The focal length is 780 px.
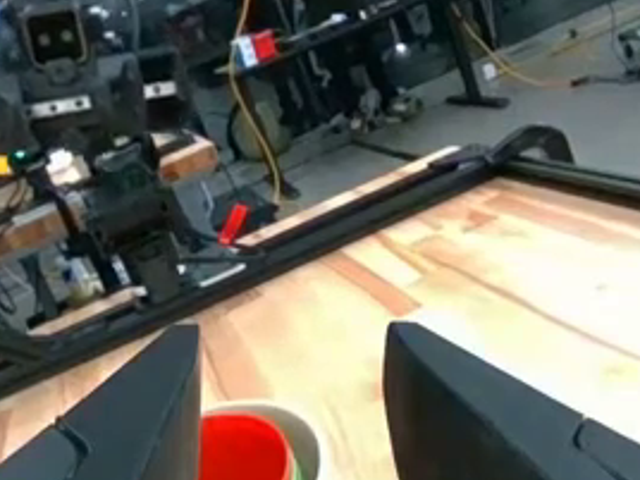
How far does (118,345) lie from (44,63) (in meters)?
0.29

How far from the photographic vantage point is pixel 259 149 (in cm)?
426.8

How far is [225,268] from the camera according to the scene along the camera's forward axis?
79.6cm

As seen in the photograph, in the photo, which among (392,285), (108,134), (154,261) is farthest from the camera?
(154,261)

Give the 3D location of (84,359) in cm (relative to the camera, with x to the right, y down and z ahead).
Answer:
(-23.0, 11.7, 74.1)

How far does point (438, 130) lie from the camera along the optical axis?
4.07 metres

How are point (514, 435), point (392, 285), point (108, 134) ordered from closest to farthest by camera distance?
1. point (514, 435)
2. point (108, 134)
3. point (392, 285)

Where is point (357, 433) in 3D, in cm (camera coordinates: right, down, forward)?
(2.1, 11.7, 47.6)

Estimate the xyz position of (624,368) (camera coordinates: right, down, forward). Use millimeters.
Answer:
(166, 71, 449)

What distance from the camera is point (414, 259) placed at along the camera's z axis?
27.83 inches

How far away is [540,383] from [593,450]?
1.340 feet

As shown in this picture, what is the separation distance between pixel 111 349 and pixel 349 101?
3854mm

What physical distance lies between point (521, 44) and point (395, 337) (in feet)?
15.24

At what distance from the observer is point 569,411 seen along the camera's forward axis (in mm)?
81

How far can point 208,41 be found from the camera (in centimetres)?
408.7

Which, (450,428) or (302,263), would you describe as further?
(302,263)

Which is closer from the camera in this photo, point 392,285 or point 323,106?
point 392,285

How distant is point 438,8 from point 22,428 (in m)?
4.21

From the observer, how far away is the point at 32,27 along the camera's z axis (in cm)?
57.8

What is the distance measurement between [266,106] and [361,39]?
2.184 feet

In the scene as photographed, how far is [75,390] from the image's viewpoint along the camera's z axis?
689 millimetres

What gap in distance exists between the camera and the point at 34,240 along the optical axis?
1604 millimetres

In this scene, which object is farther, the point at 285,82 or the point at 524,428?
the point at 285,82
